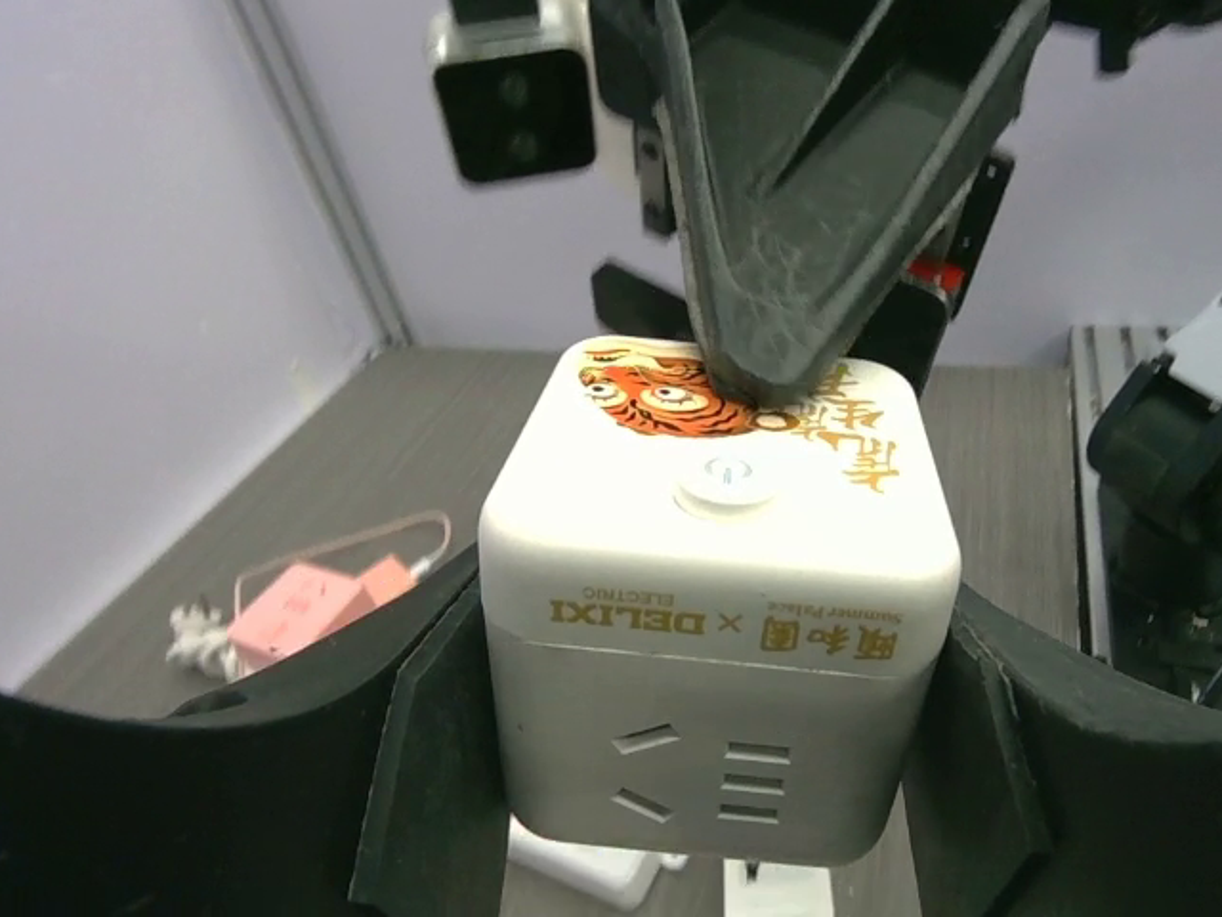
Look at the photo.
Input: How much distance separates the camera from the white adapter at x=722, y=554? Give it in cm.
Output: 8.8 cm
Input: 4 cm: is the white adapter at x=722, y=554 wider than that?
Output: Yes
